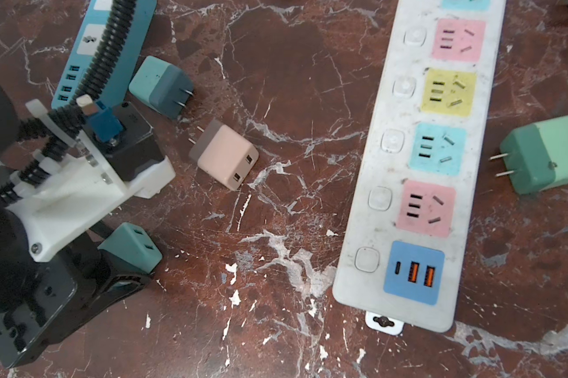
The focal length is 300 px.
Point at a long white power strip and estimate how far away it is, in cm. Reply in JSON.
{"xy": [415, 141], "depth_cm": 21.8}
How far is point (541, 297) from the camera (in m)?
0.208
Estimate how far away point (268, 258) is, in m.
0.254
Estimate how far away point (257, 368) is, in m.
0.238
